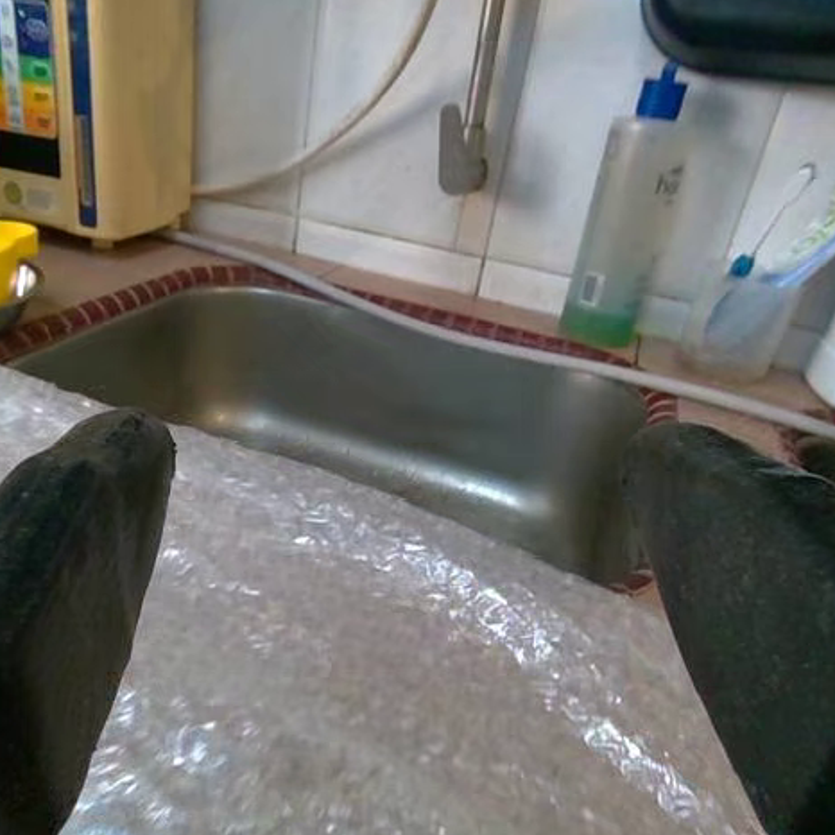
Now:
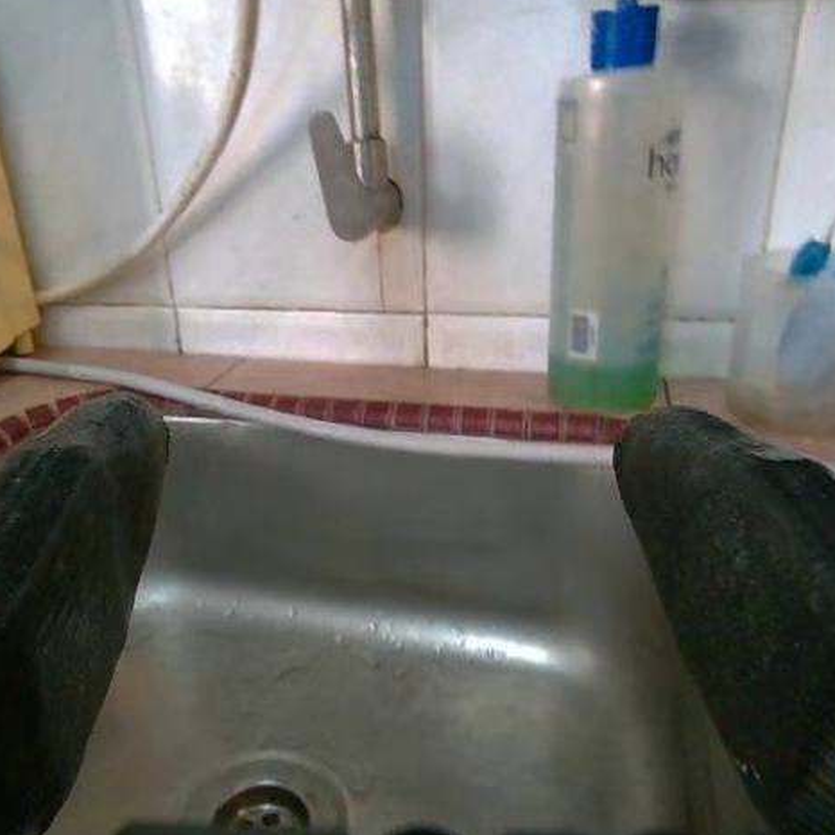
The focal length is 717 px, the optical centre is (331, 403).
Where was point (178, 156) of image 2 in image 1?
[329, 107]
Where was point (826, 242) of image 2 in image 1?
[752, 258]
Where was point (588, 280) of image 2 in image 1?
[602, 253]
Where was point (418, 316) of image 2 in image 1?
[478, 258]
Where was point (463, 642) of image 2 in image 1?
[463, 488]
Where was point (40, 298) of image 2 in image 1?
[194, 190]
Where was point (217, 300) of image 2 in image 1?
[332, 219]
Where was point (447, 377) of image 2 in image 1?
[489, 305]
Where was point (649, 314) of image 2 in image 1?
[637, 284]
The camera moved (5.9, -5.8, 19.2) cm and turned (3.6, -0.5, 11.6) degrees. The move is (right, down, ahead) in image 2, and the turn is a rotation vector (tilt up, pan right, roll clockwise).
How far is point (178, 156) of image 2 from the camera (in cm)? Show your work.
Match in image 1: (329, 107)
Lens distortion: small
Without the rotation = (329, 107) rotated by (-3.6, 0.5, -11.6) degrees = (282, 164)
Disparity in x = 282 - 178 = 104 px
Pixels from centre = 282 - 331 = -49 px
Depth = (focal length × move right - pixels from centre × move ahead) / disparity = (717 × 5.9 - (-49) × 19.2) / 104 = (4230.3 - (-940.8)) / 104 = 5171.1 / 104 = 49.7 cm
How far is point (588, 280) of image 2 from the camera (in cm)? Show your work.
Match in image 1: (602, 253)
Lens distortion: small
Without the rotation = (602, 253) rotated by (-3.6, 0.5, -11.6) degrees = (575, 248)
Disparity in y = 248 - 280 = -32 px
Pixels from centre = 248 - 403 = -155 px
Depth = (focal length × move down - pixels from centre × move ahead) / disparity = (717 × (-5.8) - (-155) × 19.2) / (-32) = (-4158.6 - (-2976)) / (-32) = -1182.6 / (-32) = 37.0 cm
